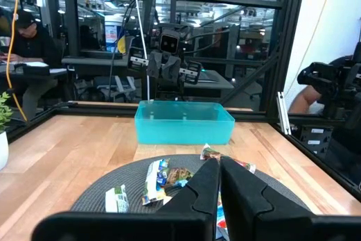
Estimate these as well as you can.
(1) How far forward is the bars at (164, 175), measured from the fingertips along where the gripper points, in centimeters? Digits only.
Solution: 22.6
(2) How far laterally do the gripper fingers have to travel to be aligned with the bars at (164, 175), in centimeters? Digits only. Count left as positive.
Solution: 5.7
